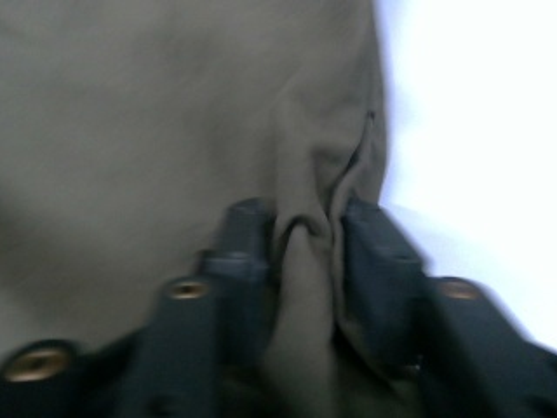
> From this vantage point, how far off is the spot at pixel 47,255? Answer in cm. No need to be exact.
12 cm.
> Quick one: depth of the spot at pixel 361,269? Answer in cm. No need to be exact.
8 cm.
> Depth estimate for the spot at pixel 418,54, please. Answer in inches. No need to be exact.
6 in.
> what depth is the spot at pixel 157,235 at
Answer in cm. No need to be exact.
12 cm.
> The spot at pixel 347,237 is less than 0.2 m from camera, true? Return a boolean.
True
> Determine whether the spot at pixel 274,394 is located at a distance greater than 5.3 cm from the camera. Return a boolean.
True
